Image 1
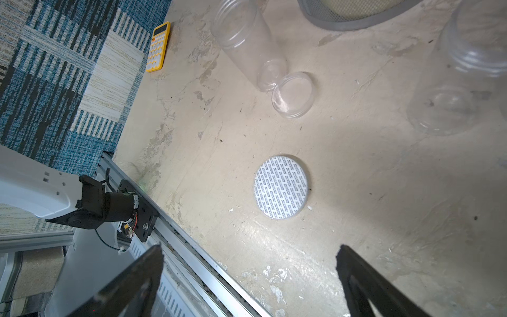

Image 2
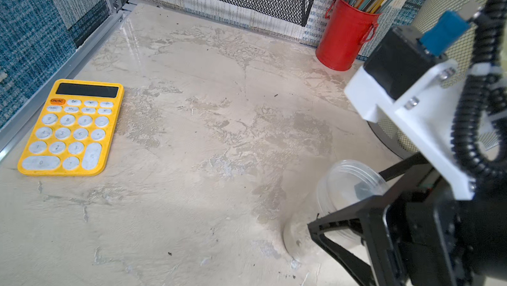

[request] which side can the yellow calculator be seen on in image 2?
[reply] left
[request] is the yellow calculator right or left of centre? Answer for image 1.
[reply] left
